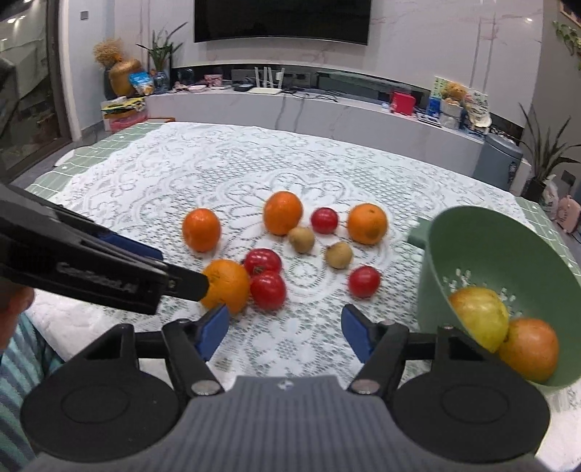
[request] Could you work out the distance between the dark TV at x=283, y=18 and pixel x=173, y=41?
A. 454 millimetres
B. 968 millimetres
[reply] B.
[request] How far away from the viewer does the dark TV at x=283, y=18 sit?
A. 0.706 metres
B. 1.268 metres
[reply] B.
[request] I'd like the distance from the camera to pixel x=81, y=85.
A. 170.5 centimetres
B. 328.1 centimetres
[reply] A.
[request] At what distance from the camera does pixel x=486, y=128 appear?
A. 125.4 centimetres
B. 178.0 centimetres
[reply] A.
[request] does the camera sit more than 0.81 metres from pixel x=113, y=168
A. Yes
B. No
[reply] B.
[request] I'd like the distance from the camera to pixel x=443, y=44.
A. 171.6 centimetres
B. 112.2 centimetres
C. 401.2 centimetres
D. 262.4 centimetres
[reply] B.
